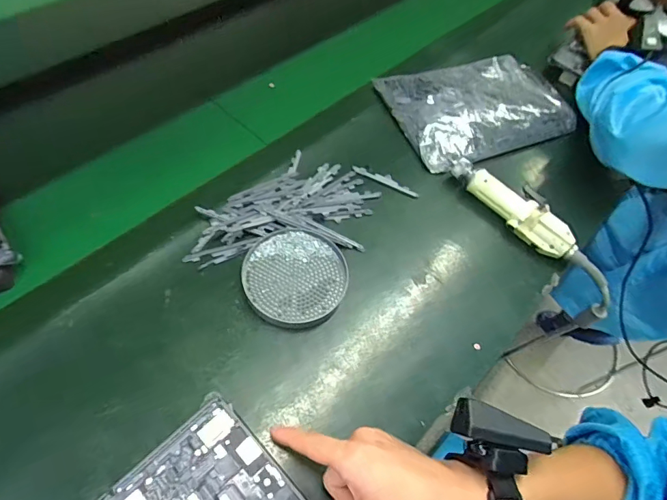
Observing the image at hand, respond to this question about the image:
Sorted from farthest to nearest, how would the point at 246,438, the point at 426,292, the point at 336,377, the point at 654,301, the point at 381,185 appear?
the point at 654,301, the point at 381,185, the point at 426,292, the point at 336,377, the point at 246,438

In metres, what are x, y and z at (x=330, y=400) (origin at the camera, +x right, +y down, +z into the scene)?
(-0.004, 0.146, 0.408)

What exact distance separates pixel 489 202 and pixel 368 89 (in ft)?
0.816

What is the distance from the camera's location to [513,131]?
1.912 feet

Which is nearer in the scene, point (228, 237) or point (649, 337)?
point (228, 237)

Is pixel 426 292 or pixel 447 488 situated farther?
pixel 426 292

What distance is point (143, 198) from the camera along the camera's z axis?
20.92 inches

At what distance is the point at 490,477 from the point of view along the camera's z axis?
0.319 metres

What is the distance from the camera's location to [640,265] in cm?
73.6

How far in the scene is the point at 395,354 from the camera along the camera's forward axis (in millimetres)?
440

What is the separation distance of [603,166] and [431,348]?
1.152ft

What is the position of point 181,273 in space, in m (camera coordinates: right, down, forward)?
(-0.169, 0.026, 0.456)

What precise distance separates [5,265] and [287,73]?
45.5 centimetres

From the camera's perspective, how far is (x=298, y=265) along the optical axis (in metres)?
0.471

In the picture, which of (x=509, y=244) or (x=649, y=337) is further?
(x=649, y=337)

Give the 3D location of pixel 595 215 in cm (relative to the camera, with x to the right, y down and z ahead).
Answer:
(40.6, -5.4, 65.5)

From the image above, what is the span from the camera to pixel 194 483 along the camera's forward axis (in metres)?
0.340

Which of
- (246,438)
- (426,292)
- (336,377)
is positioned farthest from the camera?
(426,292)

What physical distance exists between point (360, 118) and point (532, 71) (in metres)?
0.309

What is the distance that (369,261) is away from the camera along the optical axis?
1.625ft

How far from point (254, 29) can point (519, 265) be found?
2.249 feet

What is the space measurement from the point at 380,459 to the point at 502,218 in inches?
13.31

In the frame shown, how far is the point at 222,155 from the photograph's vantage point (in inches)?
22.26
